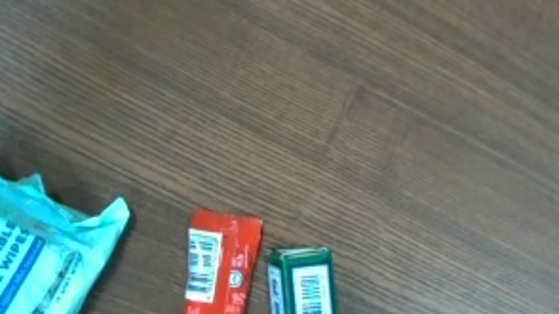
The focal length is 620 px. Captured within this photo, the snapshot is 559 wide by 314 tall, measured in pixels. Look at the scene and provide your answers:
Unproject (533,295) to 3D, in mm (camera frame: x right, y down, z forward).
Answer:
(150, 82, 362)

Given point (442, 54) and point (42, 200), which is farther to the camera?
point (442, 54)

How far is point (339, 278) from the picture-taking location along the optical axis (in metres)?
0.325

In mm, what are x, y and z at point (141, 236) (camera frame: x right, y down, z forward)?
(-65, 37, 294)

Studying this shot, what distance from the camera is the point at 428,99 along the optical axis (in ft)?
1.145

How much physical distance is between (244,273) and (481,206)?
148 mm

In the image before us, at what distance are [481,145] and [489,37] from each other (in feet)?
0.217

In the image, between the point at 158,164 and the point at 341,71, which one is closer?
the point at 158,164

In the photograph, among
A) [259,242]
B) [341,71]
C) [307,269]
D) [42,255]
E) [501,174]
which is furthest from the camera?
[501,174]

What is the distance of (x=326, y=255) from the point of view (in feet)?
0.935

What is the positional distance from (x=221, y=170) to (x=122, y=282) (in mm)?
70

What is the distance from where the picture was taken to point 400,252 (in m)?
0.337

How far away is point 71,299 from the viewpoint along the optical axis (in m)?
0.258

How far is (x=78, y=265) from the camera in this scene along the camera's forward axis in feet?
0.849

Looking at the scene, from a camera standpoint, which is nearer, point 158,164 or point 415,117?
point 158,164

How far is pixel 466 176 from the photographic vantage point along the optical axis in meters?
0.353

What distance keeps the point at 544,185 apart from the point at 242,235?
192 millimetres

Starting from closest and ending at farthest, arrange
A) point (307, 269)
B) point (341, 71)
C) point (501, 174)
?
1. point (307, 269)
2. point (341, 71)
3. point (501, 174)

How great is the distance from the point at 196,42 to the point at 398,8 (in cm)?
11.8

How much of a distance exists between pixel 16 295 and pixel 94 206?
0.181 feet

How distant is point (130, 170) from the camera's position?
29.5 centimetres

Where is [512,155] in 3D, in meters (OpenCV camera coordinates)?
(0.139, -0.001, 0.364)

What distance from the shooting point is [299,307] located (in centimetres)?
27.9
